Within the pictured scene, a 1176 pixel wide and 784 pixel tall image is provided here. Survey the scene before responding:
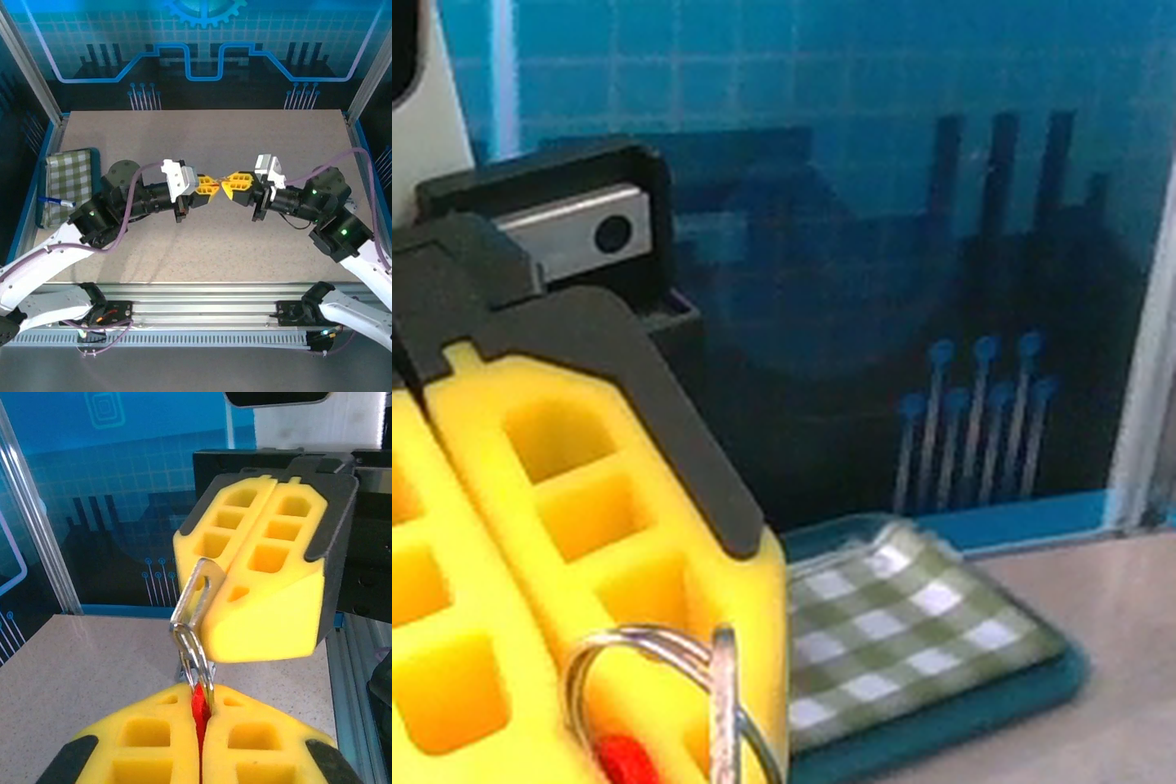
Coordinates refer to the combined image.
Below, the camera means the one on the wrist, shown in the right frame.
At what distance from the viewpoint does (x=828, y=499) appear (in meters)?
0.921

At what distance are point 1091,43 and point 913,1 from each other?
0.138 meters

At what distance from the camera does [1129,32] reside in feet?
2.786

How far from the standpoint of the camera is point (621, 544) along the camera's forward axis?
123mm

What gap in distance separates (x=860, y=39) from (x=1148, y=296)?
0.319 metres

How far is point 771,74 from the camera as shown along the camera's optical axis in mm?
766

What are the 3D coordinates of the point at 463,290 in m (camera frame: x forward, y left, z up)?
(0.140, 0.037, 0.012)

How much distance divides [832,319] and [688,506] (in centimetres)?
73.2

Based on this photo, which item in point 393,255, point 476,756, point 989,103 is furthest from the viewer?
point 989,103

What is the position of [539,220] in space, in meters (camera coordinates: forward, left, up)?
(0.166, 0.033, 0.023)

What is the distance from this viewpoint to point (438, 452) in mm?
125

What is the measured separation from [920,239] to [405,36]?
2.442ft

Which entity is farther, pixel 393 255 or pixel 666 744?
pixel 393 255

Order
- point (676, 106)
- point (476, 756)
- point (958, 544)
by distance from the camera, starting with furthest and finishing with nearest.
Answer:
point (958, 544)
point (676, 106)
point (476, 756)

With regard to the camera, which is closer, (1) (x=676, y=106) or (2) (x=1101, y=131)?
(1) (x=676, y=106)

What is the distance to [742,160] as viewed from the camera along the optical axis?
0.781m

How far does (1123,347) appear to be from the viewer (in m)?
0.964

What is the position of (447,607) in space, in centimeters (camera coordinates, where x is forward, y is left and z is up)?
(12.1, 3.3, -2.1)

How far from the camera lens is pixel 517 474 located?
12.5 cm

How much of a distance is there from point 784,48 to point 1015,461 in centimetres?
38.1

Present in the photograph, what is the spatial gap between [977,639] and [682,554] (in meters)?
0.683

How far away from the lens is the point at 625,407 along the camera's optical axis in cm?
13.4

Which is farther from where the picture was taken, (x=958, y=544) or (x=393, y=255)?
(x=958, y=544)
